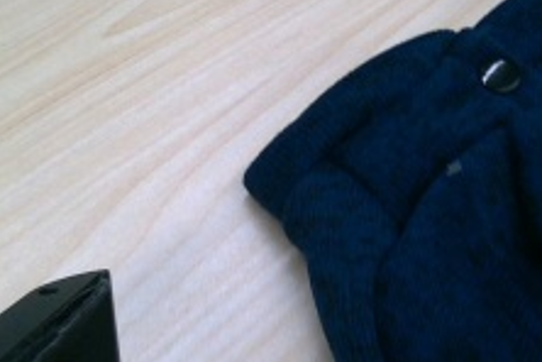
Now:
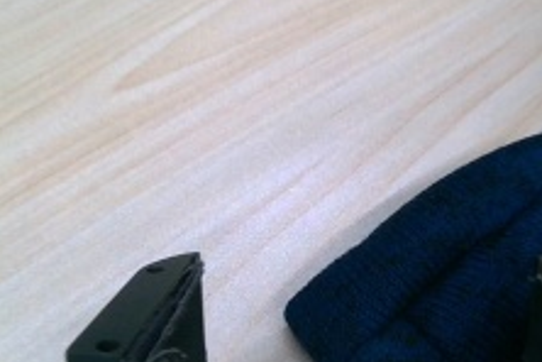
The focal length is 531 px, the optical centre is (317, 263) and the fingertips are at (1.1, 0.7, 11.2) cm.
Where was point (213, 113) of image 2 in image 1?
[183, 48]
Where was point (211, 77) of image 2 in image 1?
[180, 22]
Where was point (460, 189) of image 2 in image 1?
[369, 69]
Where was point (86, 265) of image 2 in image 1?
[89, 162]
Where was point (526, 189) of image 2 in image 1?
[419, 68]
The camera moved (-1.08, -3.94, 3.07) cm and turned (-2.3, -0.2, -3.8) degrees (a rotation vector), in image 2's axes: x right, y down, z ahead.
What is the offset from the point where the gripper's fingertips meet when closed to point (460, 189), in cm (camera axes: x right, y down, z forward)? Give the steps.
Match in image 1: (369, 69)
Lens distortion: small
Corrected for the turn = (369, 69) rotated by (2.3, 0.2, 3.8) degrees = (385, 48)
Shift in y = 48 - 189 = -141 px
Pixels from centre = 48 - 263 = -215 px
Depth = (focal length · move down - pixels from centre · move ahead) / shift = (531 · (-3.94) - (-215) · 3.07) / (-141) = (-2092.14 - (-660.05)) / (-141) = -1432.09 / (-141) = 10.2 cm
Right of the camera = (x - centre x) · depth / focal length = (460 - 317) · 10.2 / 531 = 2.7 cm
Down from the camera = (y - centre y) · depth / focal length = (189 - 263) · 10.2 / 531 = -1.4 cm
Offset = (right, down, depth) - fingertips = (2.7, -1.4, 10.2) - (1.1, 0.7, 11.2) = (1.6, -2.1, -1.0) cm
Would closing now pinch that exact spot? no
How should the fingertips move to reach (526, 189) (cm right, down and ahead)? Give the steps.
Match in image 1: (419, 68)
Lens distortion: small
Corrected for the turn = (419, 68) rotated by (2.3, 0.2, 3.8) degrees = (436, 51)
Shift in y = 51 - 189 = -138 px
Pixels from centre = 51 - 263 = -212 px
Depth = (focal length · move down - pixels from centre · move ahead) / shift = (531 · (-3.94) - (-212) · 3.07) / (-138) = (-2092.14 - (-650.84)) / (-138) = -1441.3 / (-138) = 10.4 cm
Right of the camera = (x - centre x) · depth / focal length = (526 - 317) · 10.4 / 531 = 4.1 cm
Down from the camera = (y - centre y) · depth / focal length = (189 - 263) · 10.4 / 531 = -1.4 cm
Offset = (right, down, depth) - fingertips = (4.1, -1.4, 10.4) - (1.1, 0.7, 11.2) = (3.0, -2.1, -0.8) cm
Would closing now pinch that exact spot? no
